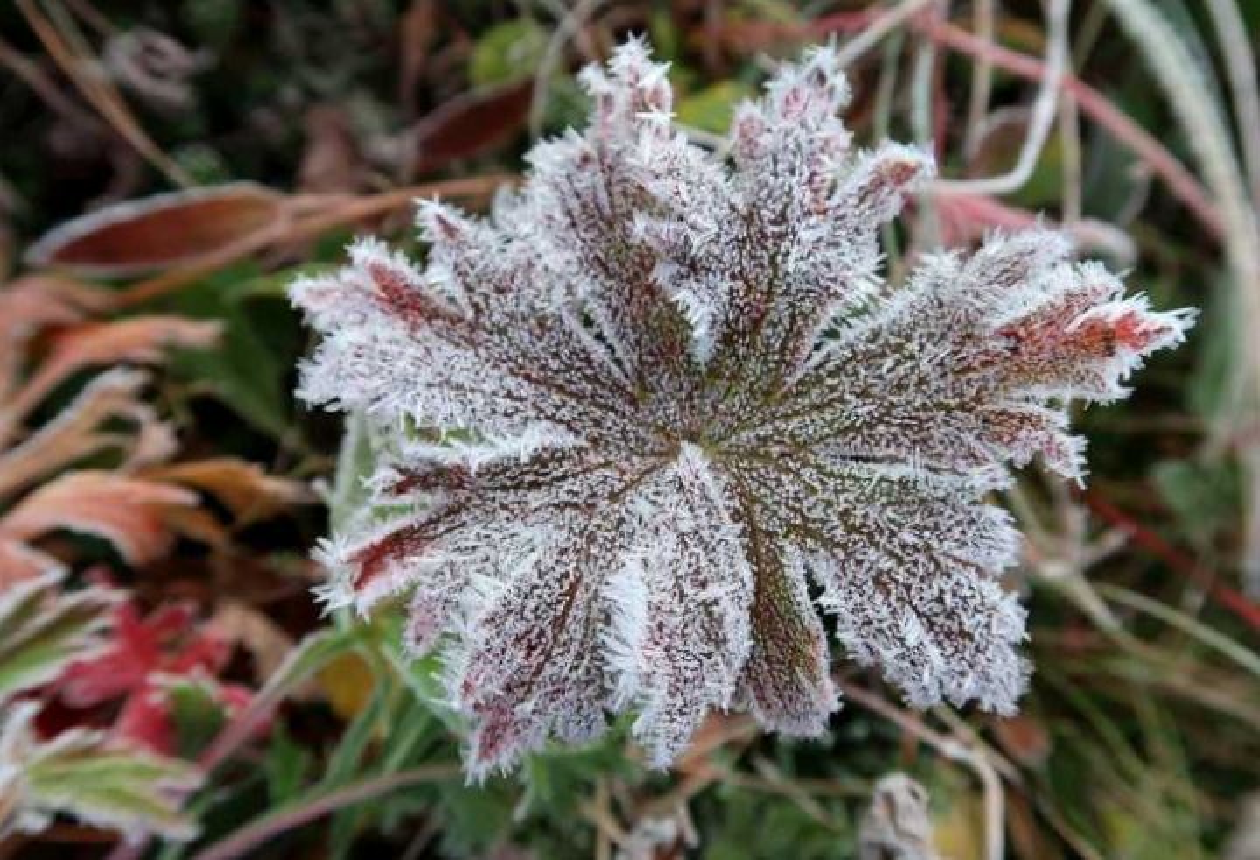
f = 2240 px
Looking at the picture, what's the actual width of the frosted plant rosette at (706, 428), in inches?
About 2.8 in.
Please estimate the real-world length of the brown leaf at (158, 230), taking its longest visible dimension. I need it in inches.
About 1.2 in.
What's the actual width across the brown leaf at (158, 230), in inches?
About 0.3 in.
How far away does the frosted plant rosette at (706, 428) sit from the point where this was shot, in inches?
About 7.7 in.
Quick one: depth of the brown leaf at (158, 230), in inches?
About 10.0 in.
